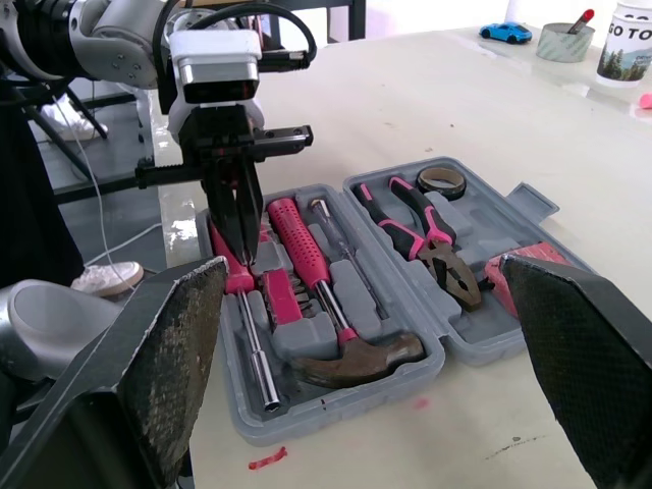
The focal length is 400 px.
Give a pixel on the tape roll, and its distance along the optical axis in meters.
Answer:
(441,182), 0.358 meters

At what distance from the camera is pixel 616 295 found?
69 millimetres

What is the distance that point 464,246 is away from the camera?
29.9cm

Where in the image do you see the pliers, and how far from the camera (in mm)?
(441, 261), 264 mm

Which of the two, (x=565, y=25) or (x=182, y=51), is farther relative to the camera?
(x=565, y=25)

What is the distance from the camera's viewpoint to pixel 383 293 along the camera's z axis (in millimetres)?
262

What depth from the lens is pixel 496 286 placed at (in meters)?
0.263

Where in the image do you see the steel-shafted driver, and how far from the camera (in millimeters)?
[257,355], 232 millimeters

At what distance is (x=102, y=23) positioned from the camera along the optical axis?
28.0cm

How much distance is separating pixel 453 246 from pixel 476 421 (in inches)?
5.02

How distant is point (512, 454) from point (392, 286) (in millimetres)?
113

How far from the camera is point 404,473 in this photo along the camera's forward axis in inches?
7.69

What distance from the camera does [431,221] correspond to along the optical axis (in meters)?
0.306

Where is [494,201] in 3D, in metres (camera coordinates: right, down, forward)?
(0.139, -0.036, 0.331)

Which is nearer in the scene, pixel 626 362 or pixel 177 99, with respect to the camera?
pixel 626 362

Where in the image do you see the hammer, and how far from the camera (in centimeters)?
[317, 289], 26.8 centimeters

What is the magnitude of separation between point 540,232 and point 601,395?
25.8 cm

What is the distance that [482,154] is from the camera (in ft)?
1.392

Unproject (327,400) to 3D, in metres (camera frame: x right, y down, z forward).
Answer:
(0.000, 0.081, 0.206)

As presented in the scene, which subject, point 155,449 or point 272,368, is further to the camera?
point 272,368
